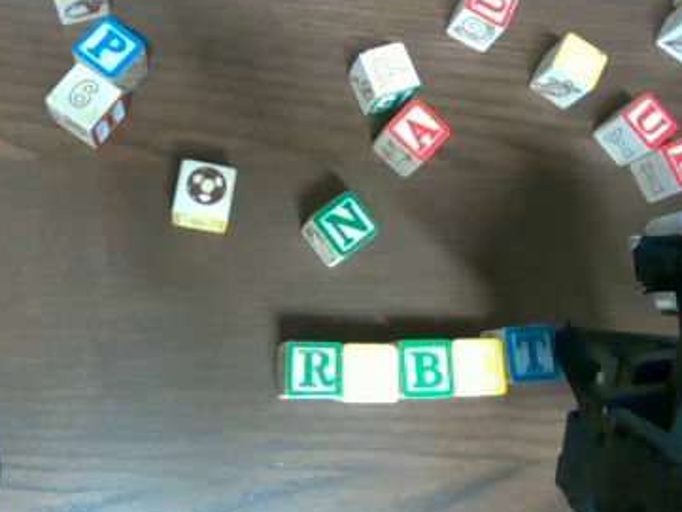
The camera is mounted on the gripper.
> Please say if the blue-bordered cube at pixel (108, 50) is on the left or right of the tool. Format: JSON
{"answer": "left"}
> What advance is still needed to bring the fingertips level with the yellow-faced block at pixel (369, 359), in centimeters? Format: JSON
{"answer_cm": 18.8}
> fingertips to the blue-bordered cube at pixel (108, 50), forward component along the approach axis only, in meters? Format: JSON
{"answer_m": 0.277}
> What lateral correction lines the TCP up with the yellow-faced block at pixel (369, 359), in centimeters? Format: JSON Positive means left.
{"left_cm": -4.4}
